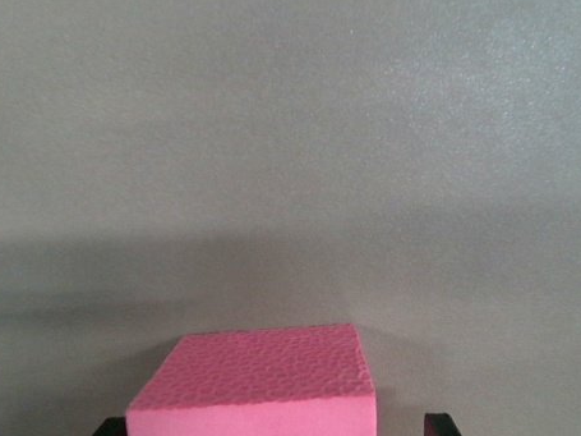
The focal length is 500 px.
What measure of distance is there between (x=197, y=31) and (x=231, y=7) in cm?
1.4

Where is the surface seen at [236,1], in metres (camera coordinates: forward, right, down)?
(0.163, -0.017, -0.069)

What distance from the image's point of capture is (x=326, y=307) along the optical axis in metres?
0.168

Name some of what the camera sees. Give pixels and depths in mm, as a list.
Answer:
- hot-pink block (258, 427): 113 mm

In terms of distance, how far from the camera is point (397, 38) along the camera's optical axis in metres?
0.162

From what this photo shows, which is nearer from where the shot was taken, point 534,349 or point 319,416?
point 319,416

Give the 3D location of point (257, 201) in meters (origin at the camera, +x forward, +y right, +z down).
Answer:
(0.165, -0.011, -0.005)

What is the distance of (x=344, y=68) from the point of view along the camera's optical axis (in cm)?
16.3

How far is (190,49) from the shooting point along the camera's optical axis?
0.540 ft

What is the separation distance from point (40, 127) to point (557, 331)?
0.629ft

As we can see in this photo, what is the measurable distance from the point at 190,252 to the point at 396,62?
9.3 centimetres

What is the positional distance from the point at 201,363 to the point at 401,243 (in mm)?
76

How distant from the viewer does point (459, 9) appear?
0.161 meters

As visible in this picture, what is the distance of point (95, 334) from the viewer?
17.5 cm

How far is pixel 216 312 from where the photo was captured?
0.556 ft

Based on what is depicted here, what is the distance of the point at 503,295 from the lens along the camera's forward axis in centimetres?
16.8
